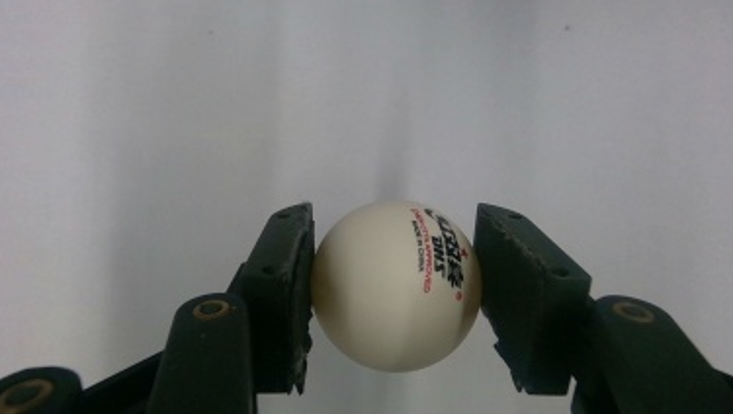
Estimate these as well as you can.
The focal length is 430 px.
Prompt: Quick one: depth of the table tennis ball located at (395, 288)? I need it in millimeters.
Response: 73 mm

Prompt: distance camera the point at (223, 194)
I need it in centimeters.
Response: 16.6 cm

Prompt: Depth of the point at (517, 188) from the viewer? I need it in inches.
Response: 6.3 in

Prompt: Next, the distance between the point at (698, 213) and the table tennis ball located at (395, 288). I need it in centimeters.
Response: 14.6 cm

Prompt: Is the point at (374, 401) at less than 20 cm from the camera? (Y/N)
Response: Y

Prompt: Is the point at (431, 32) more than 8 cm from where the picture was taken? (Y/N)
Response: Y

